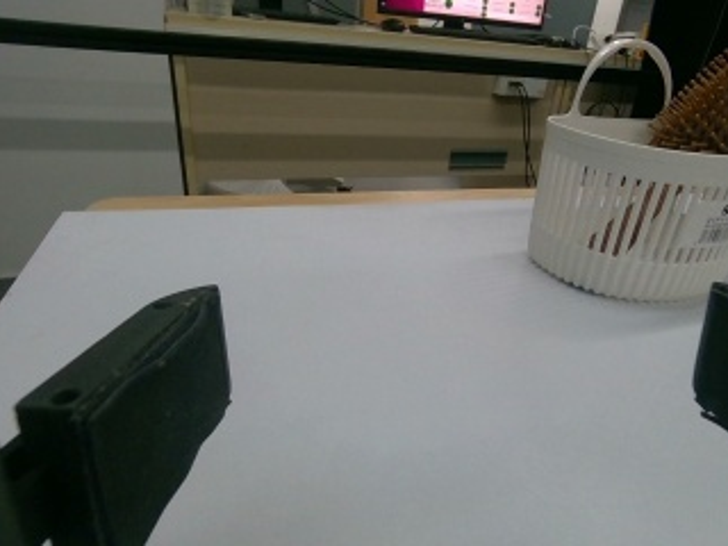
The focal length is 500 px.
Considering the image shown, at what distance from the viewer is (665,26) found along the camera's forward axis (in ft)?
4.055

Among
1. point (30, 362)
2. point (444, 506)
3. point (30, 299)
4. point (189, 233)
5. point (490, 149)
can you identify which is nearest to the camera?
point (444, 506)

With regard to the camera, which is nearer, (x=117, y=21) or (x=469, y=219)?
(x=469, y=219)

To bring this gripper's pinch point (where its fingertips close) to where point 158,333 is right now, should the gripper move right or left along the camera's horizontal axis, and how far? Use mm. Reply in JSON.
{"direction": "left", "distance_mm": 50}

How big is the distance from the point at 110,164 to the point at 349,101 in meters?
0.648

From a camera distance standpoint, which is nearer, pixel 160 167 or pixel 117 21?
pixel 117 21

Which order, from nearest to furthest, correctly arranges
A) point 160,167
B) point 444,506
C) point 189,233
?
1. point 444,506
2. point 189,233
3. point 160,167

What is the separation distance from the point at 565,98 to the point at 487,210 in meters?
1.357

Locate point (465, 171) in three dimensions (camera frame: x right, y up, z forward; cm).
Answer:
(34.2, 34.1, 164.1)

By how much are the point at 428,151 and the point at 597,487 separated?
147.2 centimetres

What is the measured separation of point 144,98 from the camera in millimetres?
1267

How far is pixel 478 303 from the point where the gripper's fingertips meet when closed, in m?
0.197

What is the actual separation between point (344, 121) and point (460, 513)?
1388 millimetres

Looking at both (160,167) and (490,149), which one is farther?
(490,149)

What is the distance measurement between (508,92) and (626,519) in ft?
5.057

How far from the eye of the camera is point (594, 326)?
28.4 cm

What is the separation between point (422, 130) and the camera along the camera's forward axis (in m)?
1.530

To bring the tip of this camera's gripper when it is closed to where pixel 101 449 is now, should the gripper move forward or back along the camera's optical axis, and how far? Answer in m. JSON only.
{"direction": "back", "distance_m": 0.053}

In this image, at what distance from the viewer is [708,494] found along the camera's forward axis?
0.585 ft

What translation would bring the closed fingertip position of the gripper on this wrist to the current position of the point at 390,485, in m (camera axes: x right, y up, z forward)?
(-0.010, -0.071, 0.069)

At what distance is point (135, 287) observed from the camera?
29.9 centimetres

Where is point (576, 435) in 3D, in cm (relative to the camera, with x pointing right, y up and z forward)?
(9.2, -7.0, 20.5)

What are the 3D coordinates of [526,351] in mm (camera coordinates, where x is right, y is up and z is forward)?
(87, -42, 258)

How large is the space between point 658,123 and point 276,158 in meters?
1.215

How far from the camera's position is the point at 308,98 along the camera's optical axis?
1391 millimetres

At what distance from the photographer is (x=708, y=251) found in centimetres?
29.3

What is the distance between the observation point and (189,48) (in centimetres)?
98.2
